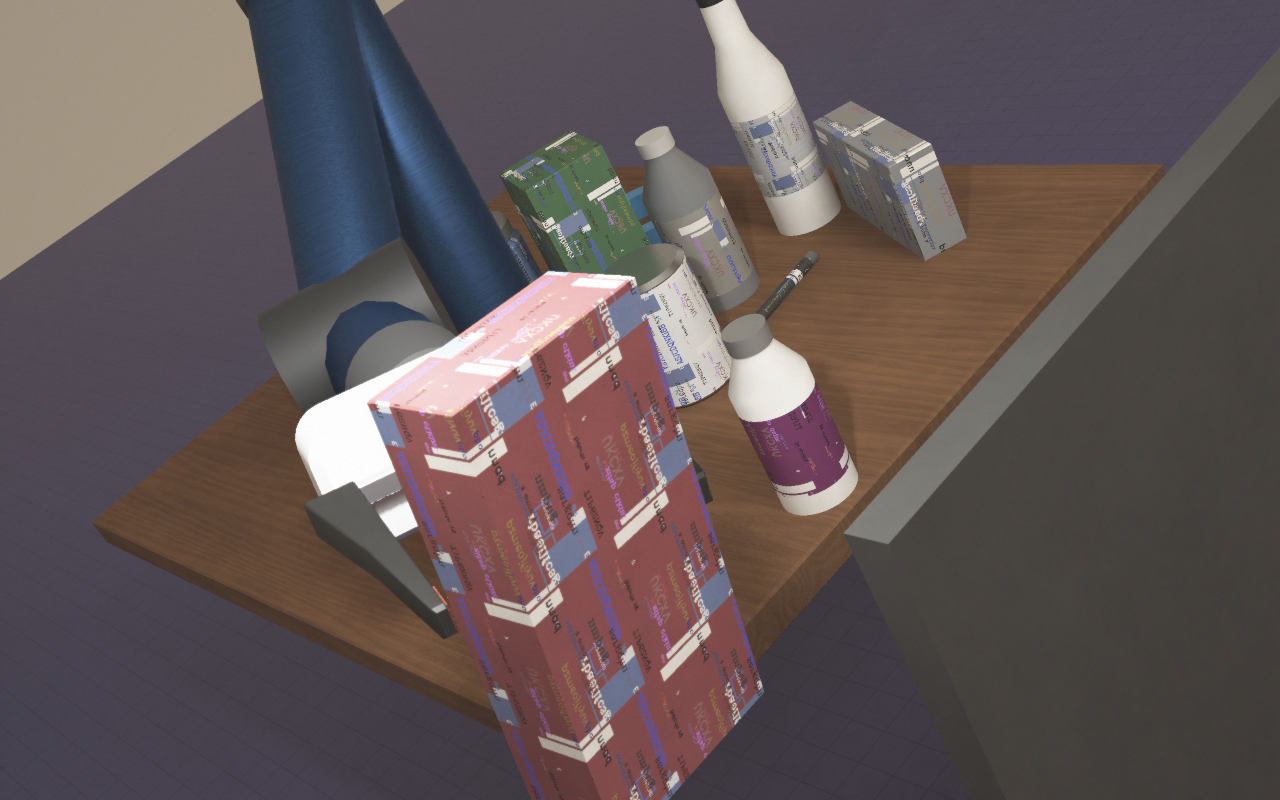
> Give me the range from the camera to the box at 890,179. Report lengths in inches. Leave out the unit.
46.4
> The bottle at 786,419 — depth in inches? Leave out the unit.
37.9
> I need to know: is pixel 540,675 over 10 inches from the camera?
yes
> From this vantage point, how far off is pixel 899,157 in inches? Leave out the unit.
46.2
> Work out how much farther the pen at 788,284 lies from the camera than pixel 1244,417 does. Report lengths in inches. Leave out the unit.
24.2
